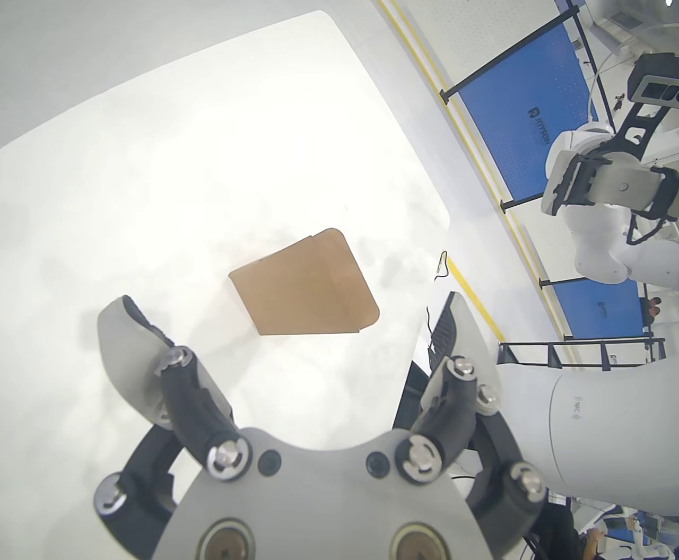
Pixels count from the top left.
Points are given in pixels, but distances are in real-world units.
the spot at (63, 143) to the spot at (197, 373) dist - 28.3cm.
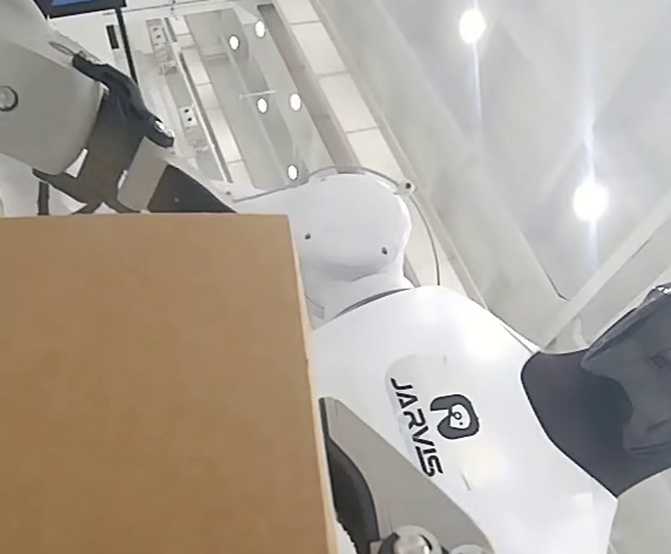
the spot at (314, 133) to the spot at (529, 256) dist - 328.0cm.
